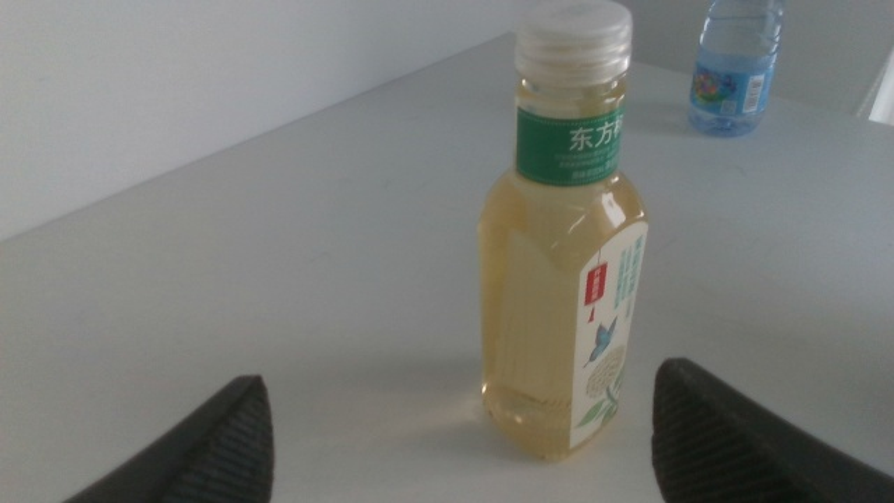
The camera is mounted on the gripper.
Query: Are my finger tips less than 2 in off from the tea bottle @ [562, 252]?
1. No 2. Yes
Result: 1
